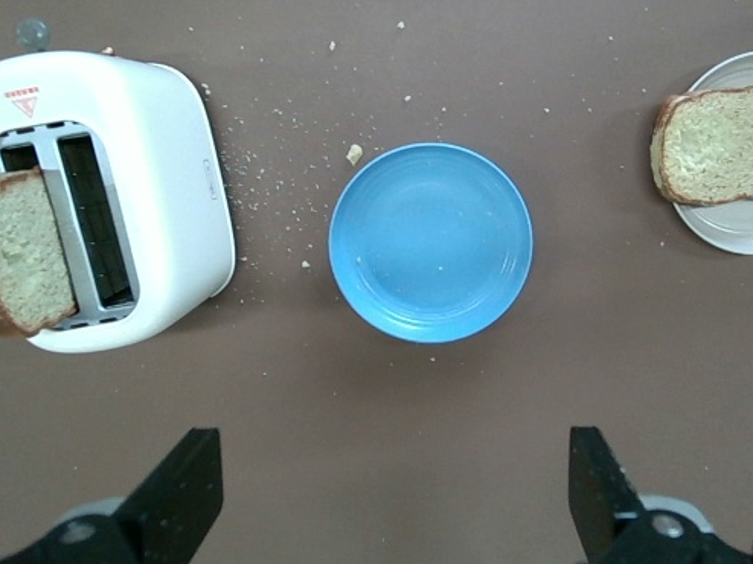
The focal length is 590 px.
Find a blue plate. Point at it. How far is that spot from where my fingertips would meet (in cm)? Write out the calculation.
Where the fingertips would meet: pixel (397, 440), depth ≈ 16.4 cm
Blue plate: pixel (432, 226), depth ≈ 59.2 cm
Ahead = object depth - fingertip depth = 59.2 - 16.4 = 42.8 cm
Right of the fingertips ≈ 0.8 cm
Down from the fingertips ≈ -5.3 cm
Straight-line distance = √(ahead² + right² + down²) = √(42.8² + 0.8² + (-5.3)²) = 43.1 cm
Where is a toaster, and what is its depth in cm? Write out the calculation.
Location: (116, 133)
Opposite edges: (62, 51), (135, 342)
Size in the image = √((135 - 62)² + (342 - 51)²) = 300 px
Physical size ≈ 21.6 cm
Distance from the camera = focal length × physical size / size in the image = 590 × 21.6 / 300 = 42.5 cm
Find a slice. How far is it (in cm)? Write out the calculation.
Location: (720, 141)
Opposite edges: (719, 89), (719, 203)
Size in the image = 203 - 89 = 114 px
Physical size ≈ 10.7 cm
Distance from the camera = focal length × physical size / size in the image = 590 × 10.7 / 114 = 55.4 cm
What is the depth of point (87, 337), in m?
0.437
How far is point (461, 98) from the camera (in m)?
0.578
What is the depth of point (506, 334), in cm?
61.7
